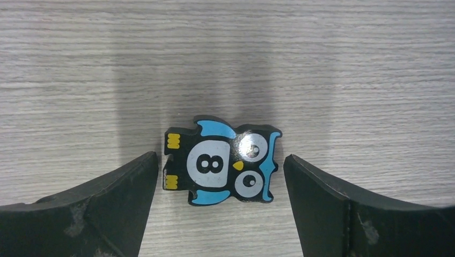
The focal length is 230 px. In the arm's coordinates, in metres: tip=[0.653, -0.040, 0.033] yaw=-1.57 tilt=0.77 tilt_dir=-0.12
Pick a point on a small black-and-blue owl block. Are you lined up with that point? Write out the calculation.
Small black-and-blue owl block: pixel (220, 166)
Going straight down, the gripper lands at: (220, 159)
Gap right in the picture ≈ -0.001 m
Gap up in the picture ≈ -0.001 m
Picture right, in the arm's axes = (cos(yaw), sin(yaw)) = (cos(-1.57), sin(-1.57)) = (0.001, -1.000)
Picture up, in the arm's axes = (-sin(yaw), cos(yaw)) = (1.000, 0.001)
Move = gap right × picture right + gap up × picture up = -0.001 × (0.001, -1.000) + (-0.001) × (1.000, 0.001) = (-0.001, 0.001) m
New position = tip + move = (0.653, -0.040) + (-0.001, 0.001) = (0.652, -0.039) m
Distance to move = √((-0.001)² + 0.001²) = 0.001 m
Lined up (within 0.02 m)? 0.001 < 0.02, so yes
